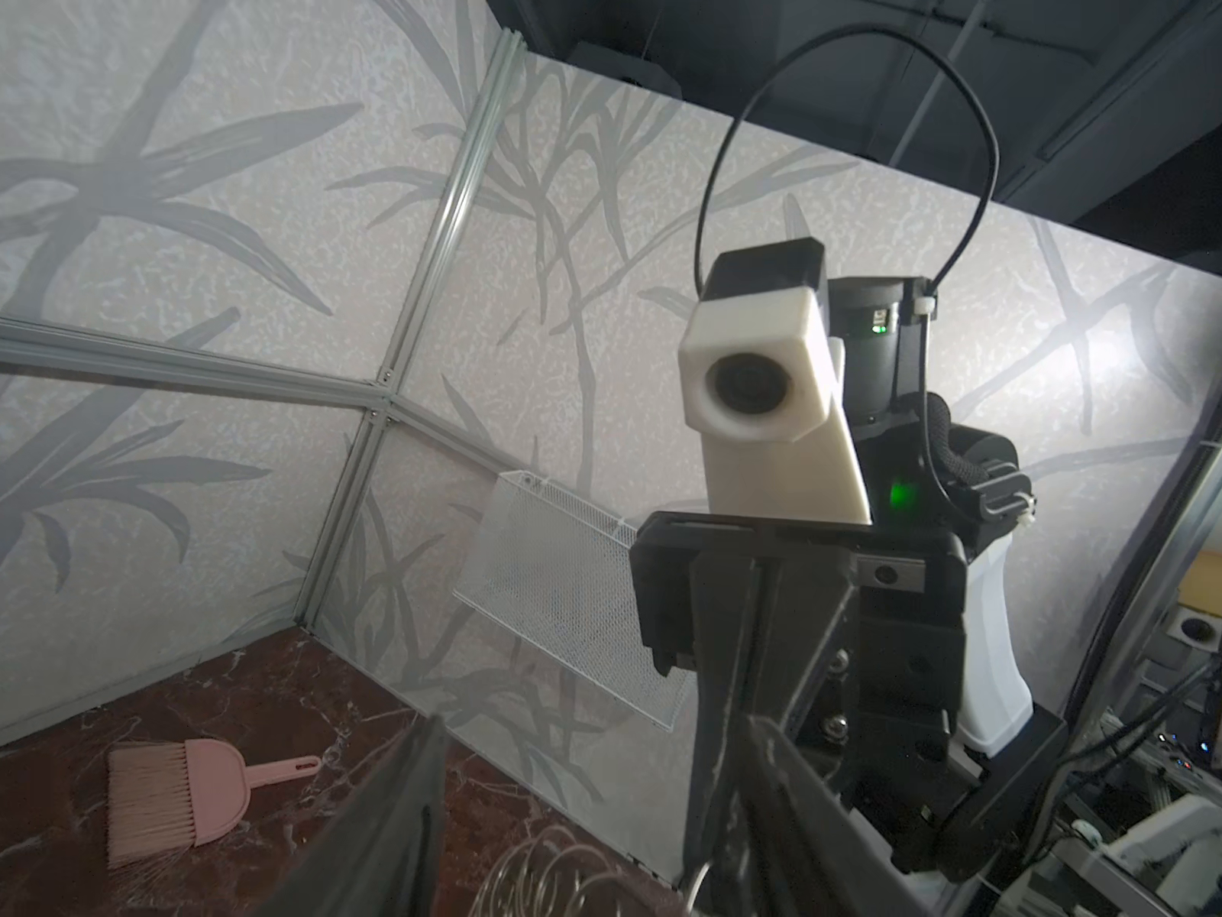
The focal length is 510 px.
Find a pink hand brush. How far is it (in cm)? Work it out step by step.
Pixel: (182, 788)
Opposite edges: (209, 740), (216, 838)
Size in pixels = sqrt((216 - 209)^2 + (838 - 740)^2) = 98 px
Actual size ≈ 10.6 cm
Distance from the camera = focal length * actual size / size in pixels = 510 * 10.6 / 98 = 55.2 cm
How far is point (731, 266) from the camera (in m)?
0.14
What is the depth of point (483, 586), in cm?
75.9
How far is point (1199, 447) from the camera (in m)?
0.59
